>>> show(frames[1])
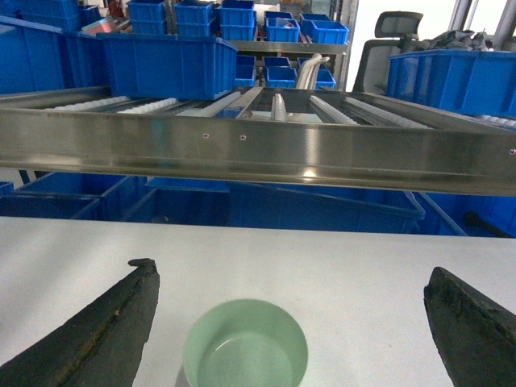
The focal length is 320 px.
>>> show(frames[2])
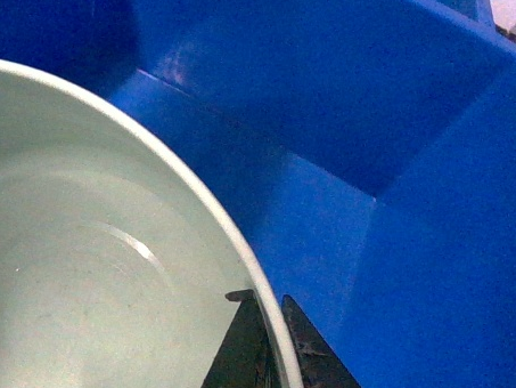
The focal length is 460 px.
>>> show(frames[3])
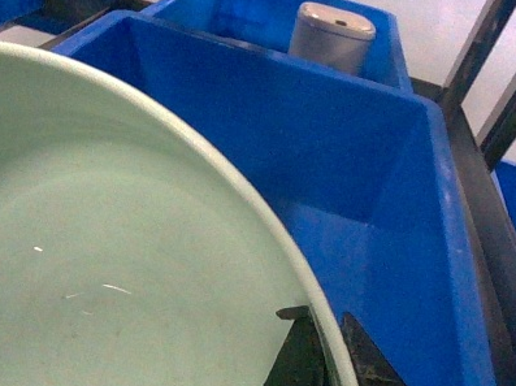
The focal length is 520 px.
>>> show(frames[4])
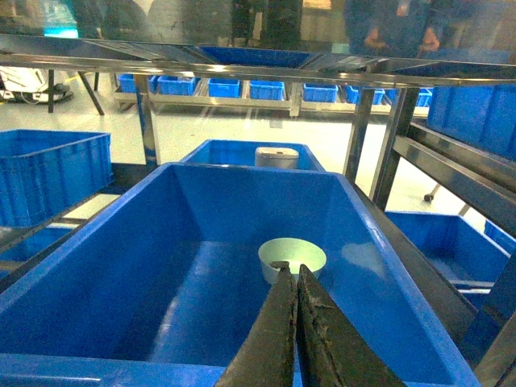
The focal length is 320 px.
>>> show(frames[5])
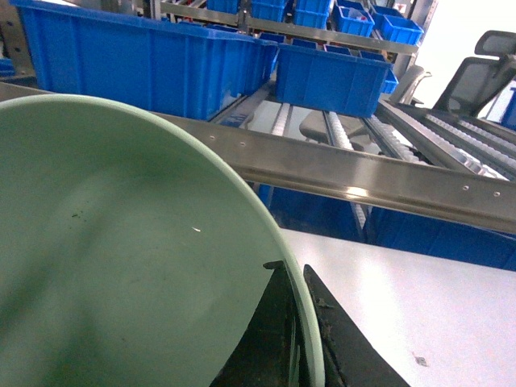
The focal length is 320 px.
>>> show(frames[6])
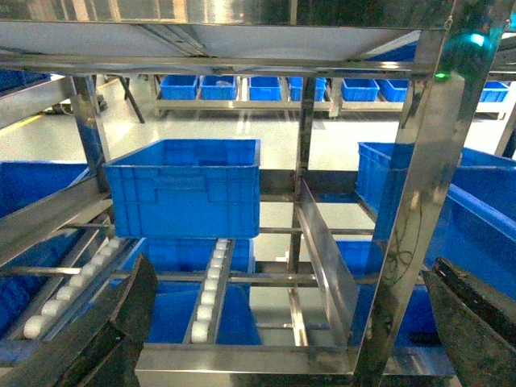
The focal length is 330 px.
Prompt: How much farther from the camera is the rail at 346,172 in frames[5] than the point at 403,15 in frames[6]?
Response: 40.0 centimetres

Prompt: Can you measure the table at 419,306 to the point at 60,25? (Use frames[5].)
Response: Approx. 77.5 centimetres

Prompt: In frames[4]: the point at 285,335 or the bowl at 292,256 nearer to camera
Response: The point at 285,335

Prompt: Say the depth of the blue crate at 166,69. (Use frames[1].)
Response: Approx. 92.4 centimetres

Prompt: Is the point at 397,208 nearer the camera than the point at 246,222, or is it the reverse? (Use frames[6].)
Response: The point at 397,208

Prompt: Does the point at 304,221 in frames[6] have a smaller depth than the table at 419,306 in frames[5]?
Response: No

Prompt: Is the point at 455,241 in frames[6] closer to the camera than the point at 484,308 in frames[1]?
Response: No

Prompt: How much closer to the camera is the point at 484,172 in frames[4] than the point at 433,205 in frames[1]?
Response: 24.4 centimetres

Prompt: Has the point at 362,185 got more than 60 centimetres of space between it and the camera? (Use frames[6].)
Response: Yes

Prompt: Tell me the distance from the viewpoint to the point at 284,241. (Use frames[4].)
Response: Approx. 61.6 centimetres

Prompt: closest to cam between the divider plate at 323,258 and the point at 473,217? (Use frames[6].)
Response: The point at 473,217

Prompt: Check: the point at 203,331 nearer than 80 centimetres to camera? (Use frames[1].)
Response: Yes

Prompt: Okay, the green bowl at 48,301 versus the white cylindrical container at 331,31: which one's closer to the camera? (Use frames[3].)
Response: The green bowl

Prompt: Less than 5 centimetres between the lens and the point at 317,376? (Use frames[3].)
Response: No

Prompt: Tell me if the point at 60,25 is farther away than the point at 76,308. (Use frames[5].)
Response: Yes

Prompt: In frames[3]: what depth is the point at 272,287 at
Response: Approx. 9.0 centimetres

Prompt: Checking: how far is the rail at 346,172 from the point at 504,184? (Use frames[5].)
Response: Approx. 28.2 centimetres

